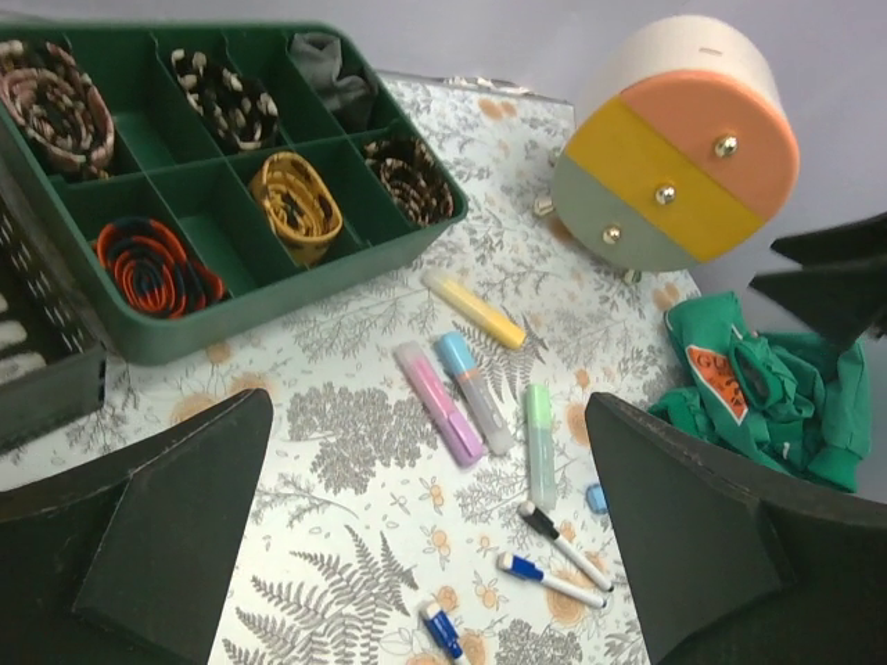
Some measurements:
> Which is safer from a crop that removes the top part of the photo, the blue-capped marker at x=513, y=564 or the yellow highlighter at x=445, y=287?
The blue-capped marker.
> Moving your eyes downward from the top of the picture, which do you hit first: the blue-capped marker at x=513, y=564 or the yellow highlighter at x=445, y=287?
The yellow highlighter.
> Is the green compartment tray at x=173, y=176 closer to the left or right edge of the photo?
Left.
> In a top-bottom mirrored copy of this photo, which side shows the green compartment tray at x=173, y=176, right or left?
Left.
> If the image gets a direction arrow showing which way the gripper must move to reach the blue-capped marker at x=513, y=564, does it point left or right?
Right.
